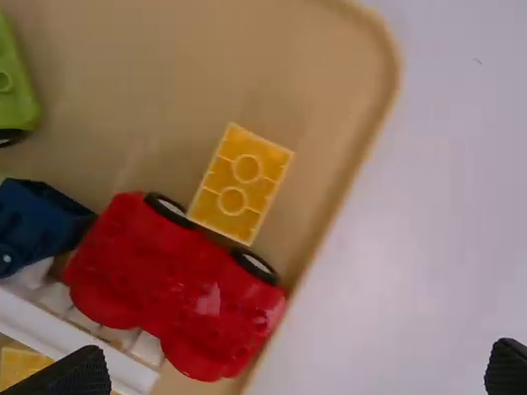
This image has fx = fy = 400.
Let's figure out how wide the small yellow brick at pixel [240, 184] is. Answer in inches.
1.3

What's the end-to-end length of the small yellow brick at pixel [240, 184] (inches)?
1.9

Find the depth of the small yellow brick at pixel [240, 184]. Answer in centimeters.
18.1

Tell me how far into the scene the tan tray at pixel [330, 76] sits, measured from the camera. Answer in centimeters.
19.9

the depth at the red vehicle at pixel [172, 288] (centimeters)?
17.8

